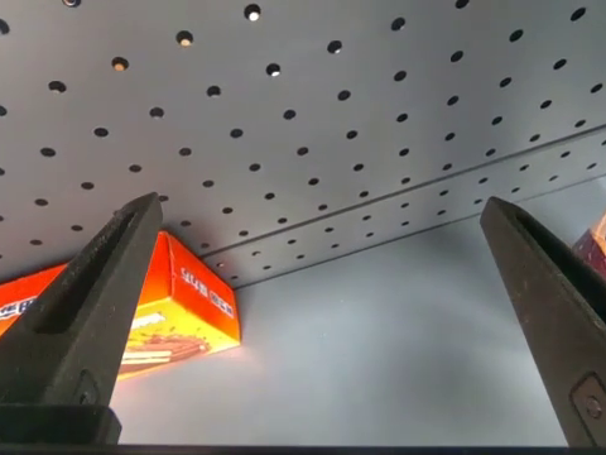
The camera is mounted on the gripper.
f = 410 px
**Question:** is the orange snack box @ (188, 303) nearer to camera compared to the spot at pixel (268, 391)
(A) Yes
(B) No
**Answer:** (A) Yes

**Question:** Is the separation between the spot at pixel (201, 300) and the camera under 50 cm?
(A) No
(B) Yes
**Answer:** (B) Yes

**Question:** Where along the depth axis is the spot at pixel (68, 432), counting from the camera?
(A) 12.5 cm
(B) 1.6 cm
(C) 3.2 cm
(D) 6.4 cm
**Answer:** (D) 6.4 cm

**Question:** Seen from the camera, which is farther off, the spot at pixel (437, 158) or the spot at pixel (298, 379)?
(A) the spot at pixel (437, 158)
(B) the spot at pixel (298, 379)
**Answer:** (B) the spot at pixel (298, 379)

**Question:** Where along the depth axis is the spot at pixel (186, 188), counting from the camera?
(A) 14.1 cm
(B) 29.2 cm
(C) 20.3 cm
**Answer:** (C) 20.3 cm

